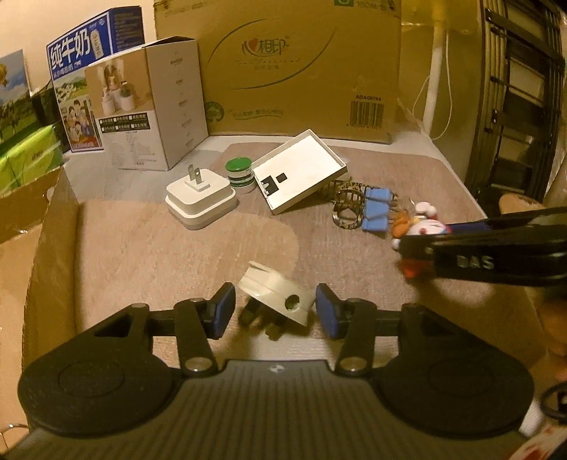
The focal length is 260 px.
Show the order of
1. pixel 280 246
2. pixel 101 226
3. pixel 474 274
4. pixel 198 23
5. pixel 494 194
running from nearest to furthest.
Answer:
pixel 474 274
pixel 280 246
pixel 101 226
pixel 198 23
pixel 494 194

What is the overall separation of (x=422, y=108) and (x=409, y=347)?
0.939 metres

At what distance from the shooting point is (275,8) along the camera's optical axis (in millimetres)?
288

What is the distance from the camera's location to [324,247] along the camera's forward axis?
228mm

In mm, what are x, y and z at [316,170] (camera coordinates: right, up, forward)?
(42, 57, 273)

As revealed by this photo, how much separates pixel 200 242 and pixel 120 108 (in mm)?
237

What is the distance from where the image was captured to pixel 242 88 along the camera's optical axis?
1.253 feet

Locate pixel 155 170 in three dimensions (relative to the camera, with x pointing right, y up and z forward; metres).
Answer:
(-0.176, 0.078, 0.351)

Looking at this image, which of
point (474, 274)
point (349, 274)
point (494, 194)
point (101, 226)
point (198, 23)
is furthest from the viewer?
point (494, 194)

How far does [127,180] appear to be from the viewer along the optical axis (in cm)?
33.4

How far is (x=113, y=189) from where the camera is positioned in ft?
1.043

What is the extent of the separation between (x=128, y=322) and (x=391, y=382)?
0.087 m

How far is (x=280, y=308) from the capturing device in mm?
133

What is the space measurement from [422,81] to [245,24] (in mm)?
697

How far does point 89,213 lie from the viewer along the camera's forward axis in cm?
27.7

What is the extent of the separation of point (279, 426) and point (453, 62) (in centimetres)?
114.2

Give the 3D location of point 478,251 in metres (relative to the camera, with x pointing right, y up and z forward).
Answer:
(0.106, -0.015, 0.109)

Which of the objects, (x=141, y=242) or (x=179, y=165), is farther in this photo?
(x=179, y=165)

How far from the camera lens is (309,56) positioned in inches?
13.02

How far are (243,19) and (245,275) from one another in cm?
37.1

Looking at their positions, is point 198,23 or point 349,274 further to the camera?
point 198,23

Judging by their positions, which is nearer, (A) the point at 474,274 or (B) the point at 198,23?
(A) the point at 474,274

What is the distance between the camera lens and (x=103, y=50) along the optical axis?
30.6cm
